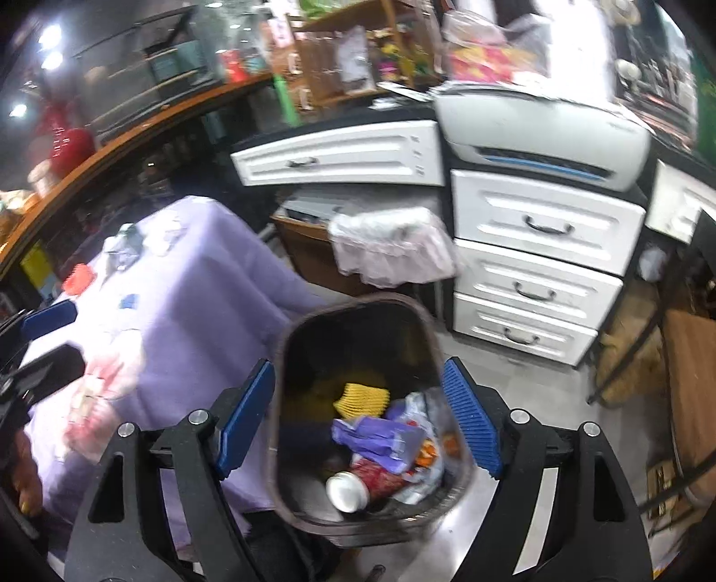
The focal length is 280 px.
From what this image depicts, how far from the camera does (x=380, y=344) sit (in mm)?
435

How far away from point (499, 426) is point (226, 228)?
395mm

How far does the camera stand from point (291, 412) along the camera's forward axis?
32.8 cm

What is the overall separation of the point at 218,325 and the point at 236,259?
4.74 inches

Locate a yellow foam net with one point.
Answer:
[363, 396]

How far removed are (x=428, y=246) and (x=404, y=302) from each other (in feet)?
1.052

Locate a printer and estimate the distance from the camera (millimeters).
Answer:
[537,130], 322 millimeters

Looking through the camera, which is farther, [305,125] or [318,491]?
[305,125]

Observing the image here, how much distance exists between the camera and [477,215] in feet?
1.809

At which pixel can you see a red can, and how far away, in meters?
(358,486), 0.307 meters

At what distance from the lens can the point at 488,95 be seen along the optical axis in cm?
33.0

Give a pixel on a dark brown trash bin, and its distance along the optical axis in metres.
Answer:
(287, 340), 0.370 metres

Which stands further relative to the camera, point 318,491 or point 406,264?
point 406,264

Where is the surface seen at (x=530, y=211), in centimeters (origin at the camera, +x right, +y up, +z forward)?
(34.9, 15.9, 46.6)

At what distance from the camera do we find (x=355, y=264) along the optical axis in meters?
0.830

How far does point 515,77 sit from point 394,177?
364 millimetres

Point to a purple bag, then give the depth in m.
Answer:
[381,439], 0.371 m

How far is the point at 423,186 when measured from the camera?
706 millimetres

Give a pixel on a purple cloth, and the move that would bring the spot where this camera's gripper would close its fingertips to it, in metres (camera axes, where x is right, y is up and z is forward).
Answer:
(215, 269), offset (-0.167, 0.060, 0.159)

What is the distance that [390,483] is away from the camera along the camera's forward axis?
1.084 ft

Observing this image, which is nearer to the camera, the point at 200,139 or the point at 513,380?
the point at 513,380

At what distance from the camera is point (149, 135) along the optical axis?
25.87 inches

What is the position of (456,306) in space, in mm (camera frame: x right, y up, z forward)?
(286, -52, 768)
